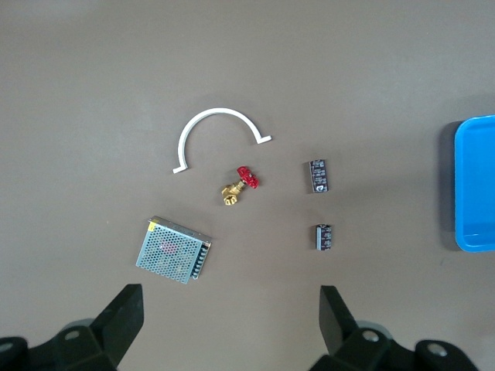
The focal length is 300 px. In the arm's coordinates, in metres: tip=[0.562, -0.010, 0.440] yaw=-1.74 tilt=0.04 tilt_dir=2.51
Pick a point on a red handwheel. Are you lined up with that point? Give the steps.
Red handwheel: pixel (249, 178)
Where the gripper would land: (248, 192)
Offset right in the image ≈ 0.003 m
Offset up in the image ≈ 0.034 m
Image right, in the arm's axes = (cos(yaw), sin(yaw)) = (cos(-1.74), sin(-1.74)) = (-0.168, -0.986)
Image up, in the arm's axes = (-sin(yaw), cos(yaw)) = (0.986, -0.168)
Move = offset right × image right + offset up × image up = 0.003 × (-0.168, -0.986) + 0.034 × (0.986, -0.168) = (0.033, -0.009) m
New position = tip + move = (0.562, -0.010) + (0.033, -0.009) = (0.595, -0.019) m
Length of the move = √(0.033² + (-0.009)²) = 0.034 m
Lined up (within 0.02 m)? 0.034 ≥ 0.02, so no
